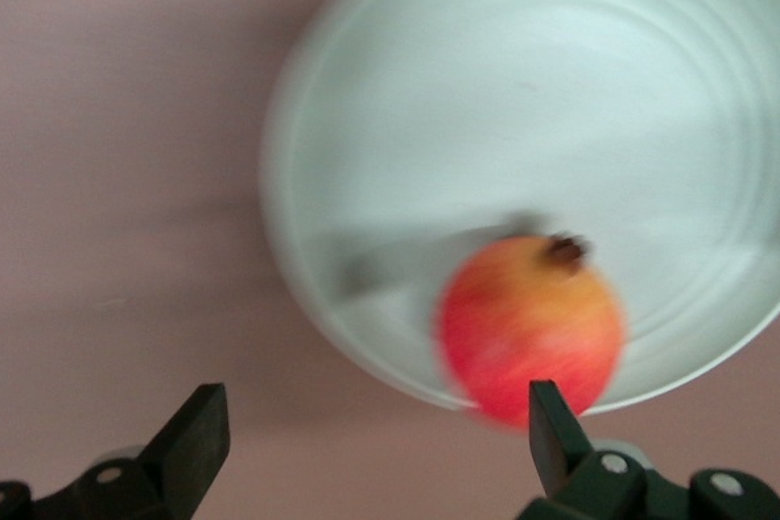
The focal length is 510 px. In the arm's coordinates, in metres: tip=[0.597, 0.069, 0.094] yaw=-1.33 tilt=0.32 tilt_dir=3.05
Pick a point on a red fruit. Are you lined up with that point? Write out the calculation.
Red fruit: at (528, 314)
Spot straight below the gripper: (408, 250)
Error right in the image ≈ 0.051 m
Error up in the image ≈ 0.003 m
Image right, in the arm's axes = (cos(yaw), sin(yaw)) = (cos(-1.33), sin(-1.33)) = (0.238, -0.971)
Image up, in the arm's axes = (-sin(yaw), cos(yaw)) = (0.971, 0.238)
Move = error right × image right + error up × image up = 0.051 × (0.238, -0.971) + 0.003 × (0.971, 0.238) = (0.015, -0.049) m
Goal = tip + move = (0.597, 0.069) + (0.015, -0.049) = (0.612, 0.020) m
Length of the move = √(0.015² + (-0.049)²) = 0.051 m
Lined up (within 0.02 m)? 0.051 ≥ 0.02, so no
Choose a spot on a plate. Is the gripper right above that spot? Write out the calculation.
Plate: at (595, 67)
Spot straight below the gripper: (408, 250)
Error right in the image ≈ 0.079 m
Error up in the image ≈ 0.087 m
Image right, in the arm's axes = (cos(yaw), sin(yaw)) = (cos(-1.33), sin(-1.33)) = (0.238, -0.971)
Image up, in the arm's axes = (-sin(yaw), cos(yaw)) = (0.971, 0.238)
Move = error right × image right + error up × image up = 0.079 × (0.238, -0.971) + 0.087 × (0.971, 0.238) = (0.103, -0.056) m
Goal = tip + move = (0.597, 0.069) + (0.103, -0.056) = (0.700, 0.013) m
Length of the move = √(0.103² + (-0.056)²) = 0.117 m
Lined up (within 0.02 m)? 0.117 ≥ 0.02, so no
